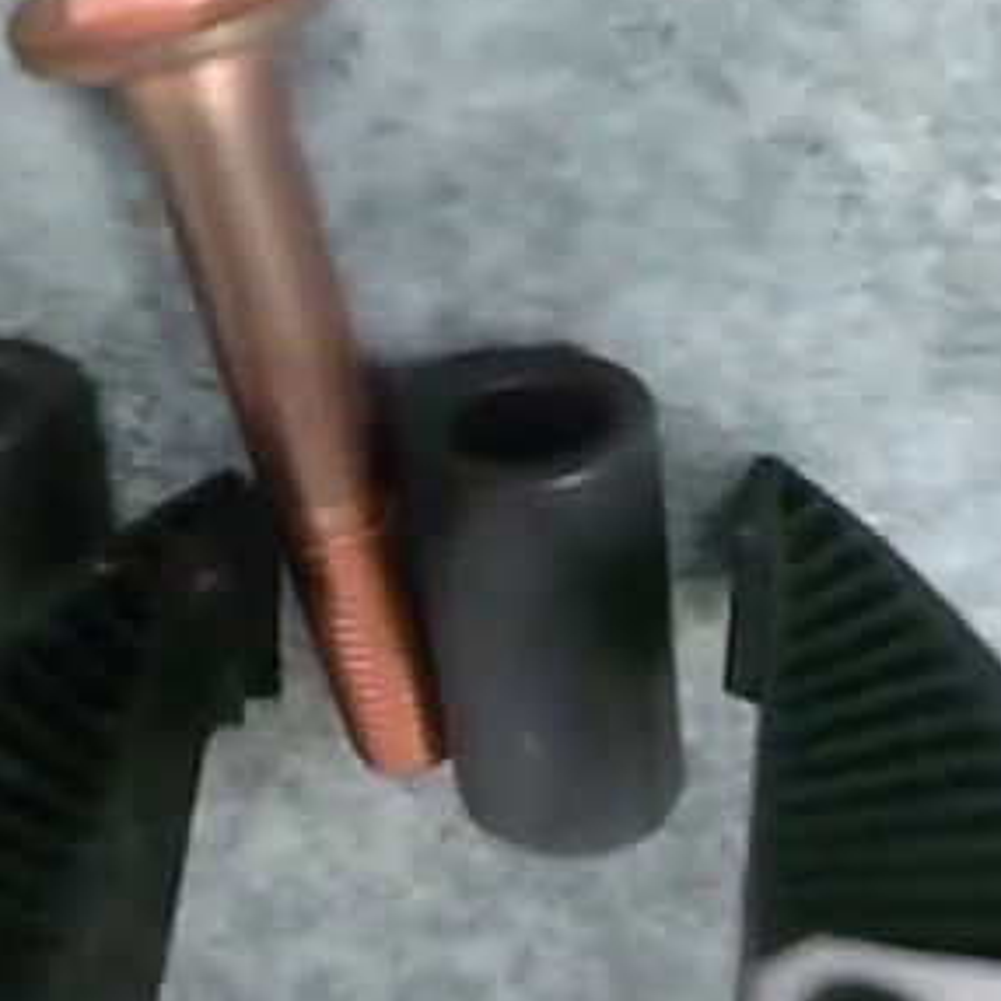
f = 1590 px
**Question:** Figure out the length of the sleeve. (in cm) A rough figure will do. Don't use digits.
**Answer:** four centimetres

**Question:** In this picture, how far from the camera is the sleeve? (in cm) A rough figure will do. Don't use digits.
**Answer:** eleven centimetres

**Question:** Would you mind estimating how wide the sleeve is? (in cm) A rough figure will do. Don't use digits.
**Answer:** two centimetres

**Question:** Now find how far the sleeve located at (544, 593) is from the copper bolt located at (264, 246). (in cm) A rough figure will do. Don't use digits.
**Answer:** three centimetres

